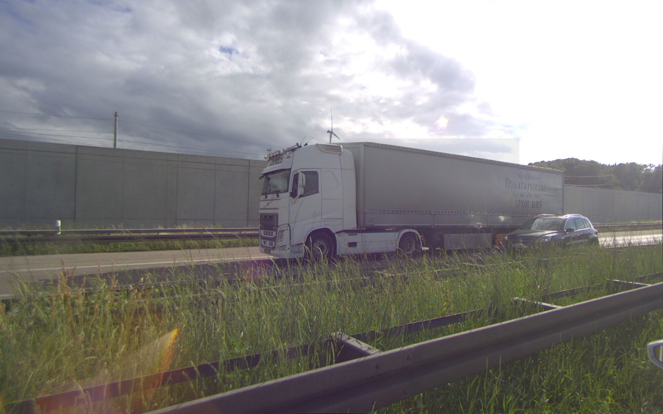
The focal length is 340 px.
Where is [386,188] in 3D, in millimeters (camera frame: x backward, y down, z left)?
(-12348, -719, -1916)

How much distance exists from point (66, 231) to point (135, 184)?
6.51m

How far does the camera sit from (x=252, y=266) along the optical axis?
9.76 meters

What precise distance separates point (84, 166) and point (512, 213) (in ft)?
76.9

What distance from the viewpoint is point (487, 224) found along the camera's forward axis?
16.0m

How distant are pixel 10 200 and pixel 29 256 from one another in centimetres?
928

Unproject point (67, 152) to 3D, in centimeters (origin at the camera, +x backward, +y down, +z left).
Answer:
(-1926, -310, 1508)

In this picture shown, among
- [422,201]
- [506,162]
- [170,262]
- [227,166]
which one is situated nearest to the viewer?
[170,262]

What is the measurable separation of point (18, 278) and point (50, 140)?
49.7 feet

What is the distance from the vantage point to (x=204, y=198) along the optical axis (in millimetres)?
23066

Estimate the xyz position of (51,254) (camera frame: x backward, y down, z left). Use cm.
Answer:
(-1257, 160, 1045)

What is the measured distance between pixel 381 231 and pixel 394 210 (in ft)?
3.22

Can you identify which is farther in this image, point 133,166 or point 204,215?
point 204,215

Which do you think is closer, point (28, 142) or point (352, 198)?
point (352, 198)

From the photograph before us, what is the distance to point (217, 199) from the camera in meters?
23.5

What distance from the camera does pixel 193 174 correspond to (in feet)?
74.5

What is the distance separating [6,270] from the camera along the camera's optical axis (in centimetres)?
871

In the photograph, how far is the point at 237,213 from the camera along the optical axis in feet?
79.4

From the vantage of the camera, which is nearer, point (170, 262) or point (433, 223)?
point (170, 262)

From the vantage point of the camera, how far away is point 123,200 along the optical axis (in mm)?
20658

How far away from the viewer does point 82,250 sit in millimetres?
13913

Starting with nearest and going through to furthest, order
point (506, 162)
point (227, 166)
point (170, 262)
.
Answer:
point (170, 262) → point (506, 162) → point (227, 166)

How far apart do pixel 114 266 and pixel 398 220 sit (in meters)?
9.14
